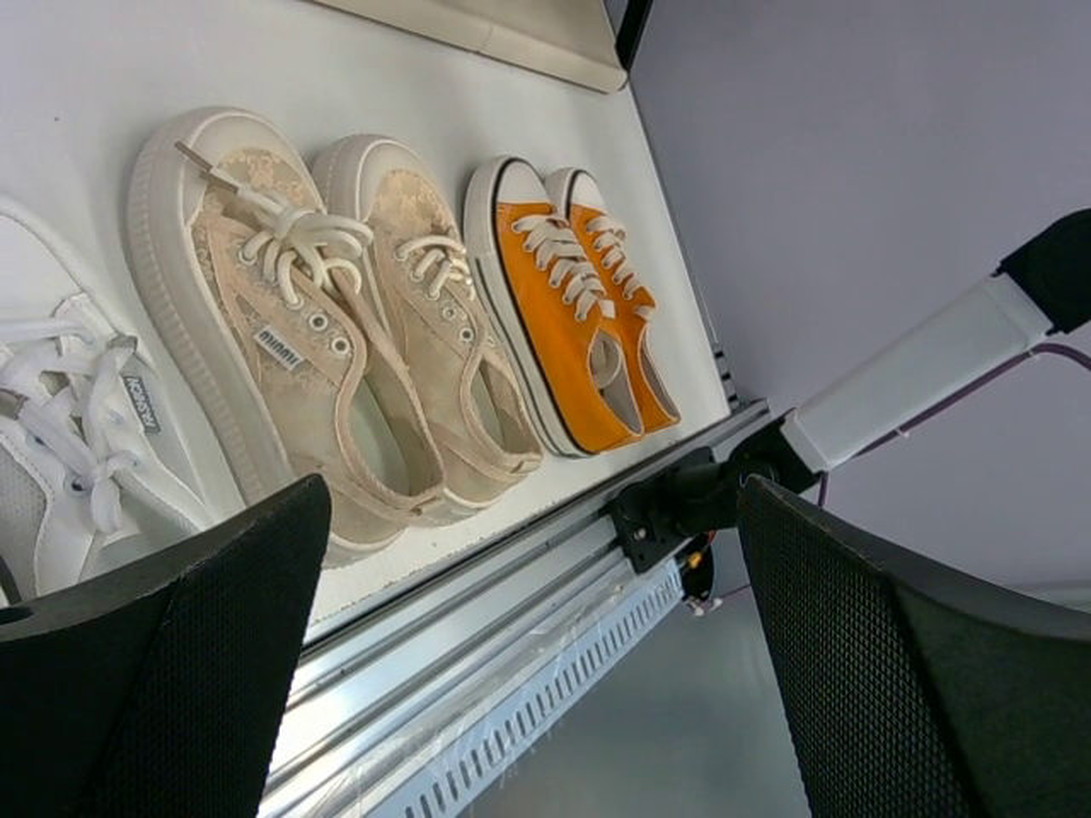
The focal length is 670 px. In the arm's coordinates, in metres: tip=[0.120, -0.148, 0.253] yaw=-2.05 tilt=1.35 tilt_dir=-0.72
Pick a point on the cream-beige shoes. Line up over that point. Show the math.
Cream-beige shoes: pixel (326, 341)
Spot straight below the gripper: (141, 584)
Error right in the picture: about 0.034 m
Error up in the picture: about 0.110 m
Picture right, in the arm's axes = (cos(yaw), sin(yaw)) = (cos(-2.05), sin(-2.05)) = (-0.461, -0.887)
Picture up, in the arm's axes = (-sin(yaw), cos(yaw)) = (0.887, -0.461)
Move = error right * picture right + error up * picture up = 0.034 * (-0.461, -0.887) + 0.110 * (0.887, -0.461) = (0.082, -0.081) m
Target = tip + move = (0.120, -0.148) + (0.082, -0.081) = (0.202, -0.229) m
Length of the move = sqrt(0.082^2 + (-0.081)^2) = 0.115 m
Lined up to begin with (within 0.02 m)? 0.115 >= 0.02, so no
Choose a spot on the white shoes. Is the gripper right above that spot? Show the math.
White shoes: pixel (69, 462)
Spot straight below the gripper: (141, 584)
Error right in the picture: about -0.053 m
Error up in the picture: about 0.031 m
Picture right, in the arm's axes = (cos(yaw), sin(yaw)) = (cos(-2.05), sin(-2.05)) = (-0.461, -0.887)
Picture up, in the arm's axes = (-sin(yaw), cos(yaw)) = (0.887, -0.461)
Move = error right * picture right + error up * picture up = -0.053 * (-0.461, -0.887) + 0.031 * (0.887, -0.461) = (0.052, 0.033) m
Target = tip + move = (0.120, -0.148) + (0.052, 0.033) = (0.172, -0.115) m
Length of the move = sqrt(0.052^2 + 0.033^2) = 0.062 m
Lined up (within 0.02 m)? 0.062 >= 0.02, so no
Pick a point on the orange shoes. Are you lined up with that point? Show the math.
Orange shoes: pixel (571, 307)
Spot straight below the gripper: (141, 584)
Error right in the picture: about 0.239 m
Error up in the picture: about 0.222 m
Picture right, in the arm's axes = (cos(yaw), sin(yaw)) = (cos(-2.05), sin(-2.05)) = (-0.461, -0.887)
Picture up, in the arm's axes = (-sin(yaw), cos(yaw)) = (0.887, -0.461)
Move = error right * picture right + error up * picture up = 0.239 * (-0.461, -0.887) + 0.222 * (0.887, -0.461) = (0.087, -0.314) m
Target = tip + move = (0.120, -0.148) + (0.087, -0.314) = (0.207, -0.462) m
Length of the move = sqrt(0.087^2 + (-0.314)^2) = 0.326 m
Lined up (within 0.02 m)? 0.326 >= 0.02, so no
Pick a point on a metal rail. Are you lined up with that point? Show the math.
Metal rail: pixel (496, 633)
Spot straight below the gripper: (141, 584)
Error right in the picture: about 0.226 m
Error up in the picture: about -0.012 m
Picture right, in the arm's axes = (cos(yaw), sin(yaw)) = (cos(-2.05), sin(-2.05)) = (-0.461, -0.887)
Picture up, in the arm's axes = (-sin(yaw), cos(yaw)) = (0.887, -0.461)
Move = error right * picture right + error up * picture up = 0.226 * (-0.461, -0.887) + (-0.012) * (0.887, -0.461) = (-0.115, -0.195) m
Target = tip + move = (0.120, -0.148) + (-0.115, -0.195) = (0.005, -0.343) m
Length of the move = sqrt((-0.115)^2 + (-0.195)^2) = 0.226 m
Lined up (within 0.02 m)? 0.226 >= 0.02, so no
